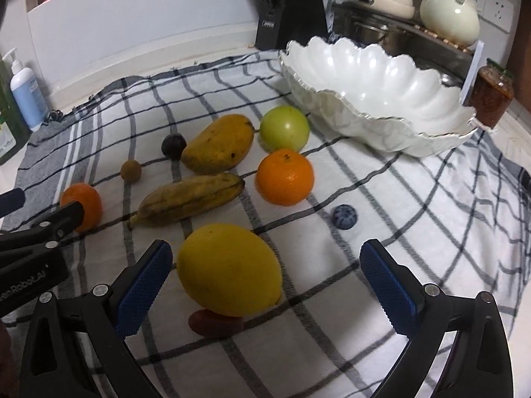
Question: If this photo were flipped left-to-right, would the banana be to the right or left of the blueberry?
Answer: right

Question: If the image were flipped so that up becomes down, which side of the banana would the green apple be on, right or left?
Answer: right

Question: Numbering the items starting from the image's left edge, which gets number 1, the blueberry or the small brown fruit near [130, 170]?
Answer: the small brown fruit

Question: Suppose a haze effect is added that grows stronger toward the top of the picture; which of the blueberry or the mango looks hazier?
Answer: the mango

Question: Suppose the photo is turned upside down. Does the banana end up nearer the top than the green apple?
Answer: yes

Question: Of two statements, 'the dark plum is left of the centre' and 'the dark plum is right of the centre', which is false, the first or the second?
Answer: the second

